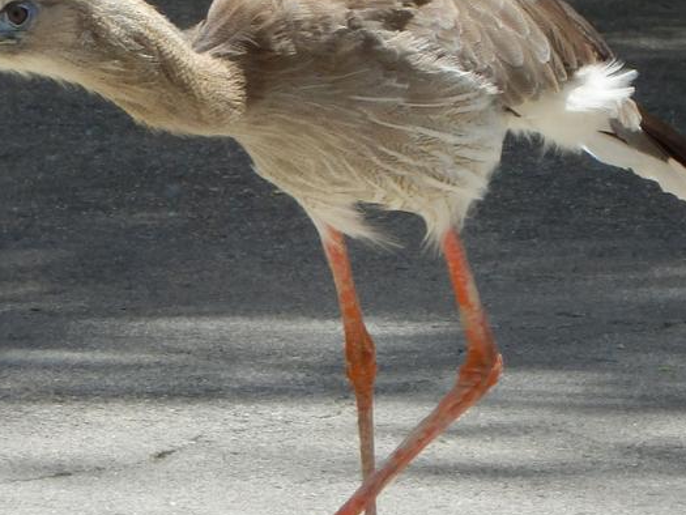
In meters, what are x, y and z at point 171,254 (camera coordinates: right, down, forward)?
(-0.62, -0.01, 15.91)

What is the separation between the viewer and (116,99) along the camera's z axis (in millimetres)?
8705

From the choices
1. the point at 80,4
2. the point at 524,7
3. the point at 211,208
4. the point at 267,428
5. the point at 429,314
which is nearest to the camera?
the point at 80,4

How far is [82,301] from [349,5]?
5849mm

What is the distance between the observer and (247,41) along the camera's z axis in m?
8.89

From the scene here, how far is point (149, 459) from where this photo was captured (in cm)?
1159

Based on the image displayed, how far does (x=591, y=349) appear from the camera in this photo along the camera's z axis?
13662 mm

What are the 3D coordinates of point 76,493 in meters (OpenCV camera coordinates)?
(-0.66, 0.59, 11.01)

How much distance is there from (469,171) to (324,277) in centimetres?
584

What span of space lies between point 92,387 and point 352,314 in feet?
9.60

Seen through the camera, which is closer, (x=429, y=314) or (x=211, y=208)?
(x=429, y=314)

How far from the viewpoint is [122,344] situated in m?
13.8

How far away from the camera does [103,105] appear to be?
2003 centimetres

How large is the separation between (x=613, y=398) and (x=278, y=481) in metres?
1.75

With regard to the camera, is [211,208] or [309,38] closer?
[309,38]

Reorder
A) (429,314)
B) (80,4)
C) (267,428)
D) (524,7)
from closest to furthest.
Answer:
1. (80,4)
2. (524,7)
3. (267,428)
4. (429,314)

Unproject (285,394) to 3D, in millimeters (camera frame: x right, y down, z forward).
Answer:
(-167, 396, 12835)

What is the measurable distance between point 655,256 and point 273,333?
222 cm

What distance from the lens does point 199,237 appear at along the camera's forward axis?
643 inches

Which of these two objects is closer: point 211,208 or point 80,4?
point 80,4

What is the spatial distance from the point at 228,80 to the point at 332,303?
6090 mm

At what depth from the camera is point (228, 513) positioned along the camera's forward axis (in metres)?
10.8

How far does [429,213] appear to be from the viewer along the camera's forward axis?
31.6ft
